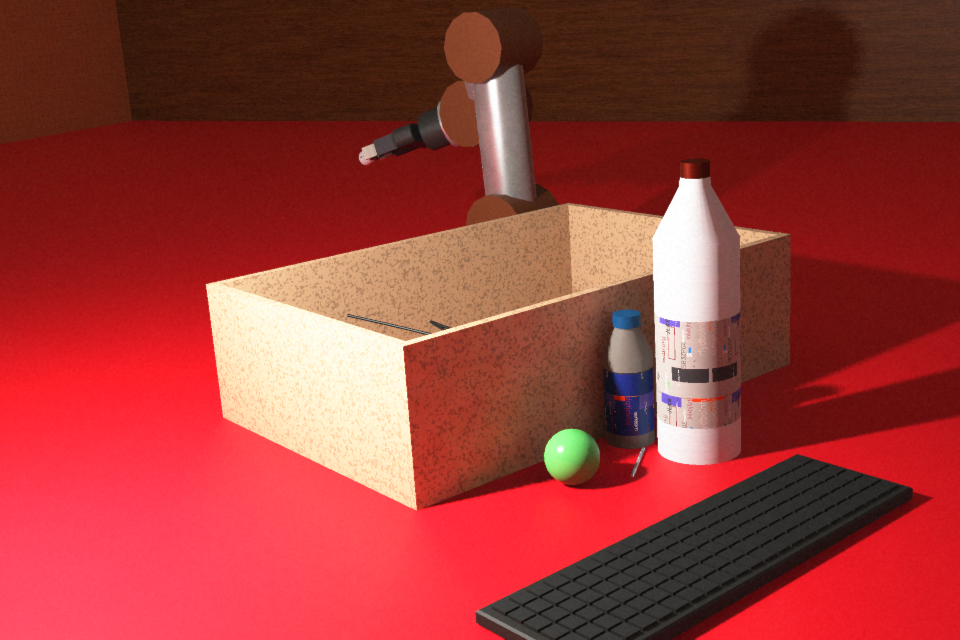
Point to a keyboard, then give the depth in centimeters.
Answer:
[698, 557], 103.2 centimeters

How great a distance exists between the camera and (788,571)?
1.03 meters

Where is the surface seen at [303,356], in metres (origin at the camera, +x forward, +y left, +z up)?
(1.309, 0.190, -0.039)

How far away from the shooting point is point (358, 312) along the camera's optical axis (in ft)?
5.22

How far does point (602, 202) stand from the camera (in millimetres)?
2725

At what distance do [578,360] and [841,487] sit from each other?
1.005 ft

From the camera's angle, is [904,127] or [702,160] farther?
[904,127]

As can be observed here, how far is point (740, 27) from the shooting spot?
385.9 centimetres

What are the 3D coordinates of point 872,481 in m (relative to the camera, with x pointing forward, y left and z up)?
(1.157, -0.374, -0.154)

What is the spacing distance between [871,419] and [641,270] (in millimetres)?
451

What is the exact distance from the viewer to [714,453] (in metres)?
1.26

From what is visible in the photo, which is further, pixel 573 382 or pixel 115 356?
pixel 115 356

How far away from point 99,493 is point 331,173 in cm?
220.1

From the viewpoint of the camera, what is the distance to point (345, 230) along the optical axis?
260.2 cm

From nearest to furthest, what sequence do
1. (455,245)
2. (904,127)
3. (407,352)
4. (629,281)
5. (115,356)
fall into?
(407,352)
(629,281)
(455,245)
(115,356)
(904,127)

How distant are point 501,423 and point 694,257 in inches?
10.21

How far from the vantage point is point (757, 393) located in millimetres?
1462

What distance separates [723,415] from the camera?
4.114ft
